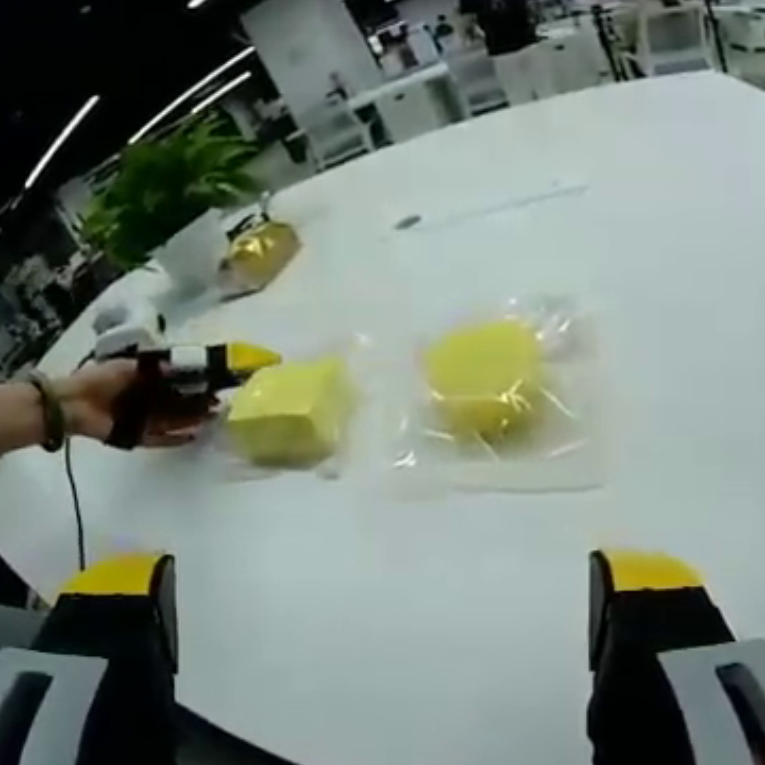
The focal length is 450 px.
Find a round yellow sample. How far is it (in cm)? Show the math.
Location: (485, 370)
Endpoints: (435, 394), (542, 367)
Size in pixels = √((542 - 435)² + (394 - 367)²) = 110 px
Real size ≈ 6.8 cm
Depth = focal length · real size / size in pixels = 450 · 6.8 / 110 = 27.8 cm
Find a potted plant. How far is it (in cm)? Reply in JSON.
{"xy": [168, 190], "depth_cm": 70.3}
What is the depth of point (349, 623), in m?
0.220
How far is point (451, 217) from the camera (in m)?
0.561
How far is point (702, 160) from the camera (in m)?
0.405
